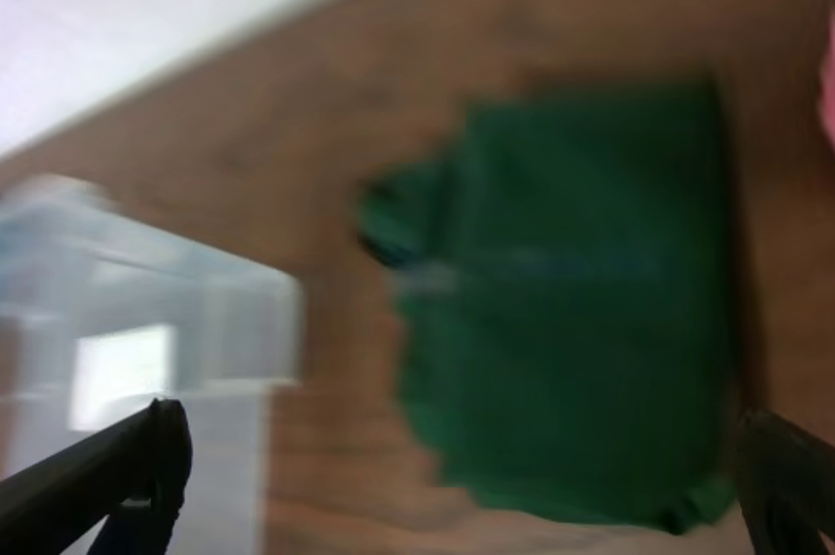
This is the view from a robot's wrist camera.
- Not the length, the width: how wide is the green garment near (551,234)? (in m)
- 0.147 m
